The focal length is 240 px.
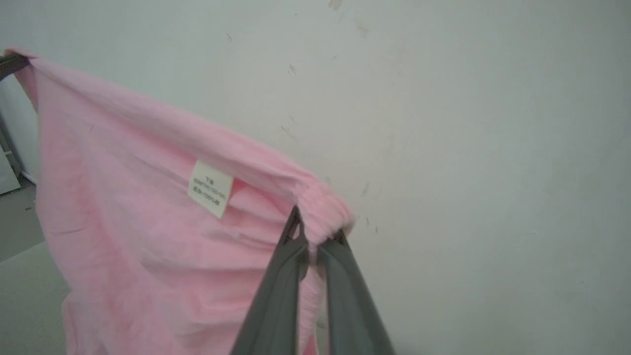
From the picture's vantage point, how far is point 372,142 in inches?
13.64

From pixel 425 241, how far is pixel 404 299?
134 mm

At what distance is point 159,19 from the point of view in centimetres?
45.8

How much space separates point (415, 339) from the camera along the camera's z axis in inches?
17.68

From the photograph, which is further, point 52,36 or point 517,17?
point 52,36

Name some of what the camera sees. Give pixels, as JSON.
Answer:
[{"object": "small white label", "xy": [210, 189]}]

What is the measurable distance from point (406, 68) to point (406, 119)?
0.066m

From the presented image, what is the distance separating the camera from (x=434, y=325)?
41.7 centimetres

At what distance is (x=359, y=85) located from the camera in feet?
1.134

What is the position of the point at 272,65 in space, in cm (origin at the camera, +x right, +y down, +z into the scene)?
(-6.7, -18.3, 39.3)

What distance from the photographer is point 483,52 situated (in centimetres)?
28.0

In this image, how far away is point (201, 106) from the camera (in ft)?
1.495

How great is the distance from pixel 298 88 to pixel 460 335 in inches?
19.33

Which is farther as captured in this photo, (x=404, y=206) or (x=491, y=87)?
(x=404, y=206)

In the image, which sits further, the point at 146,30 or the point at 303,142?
the point at 146,30

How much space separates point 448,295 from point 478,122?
270 mm

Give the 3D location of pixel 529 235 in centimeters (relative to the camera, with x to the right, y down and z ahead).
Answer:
(26.8, 7.2, 29.2)

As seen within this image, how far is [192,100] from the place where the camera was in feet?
1.513
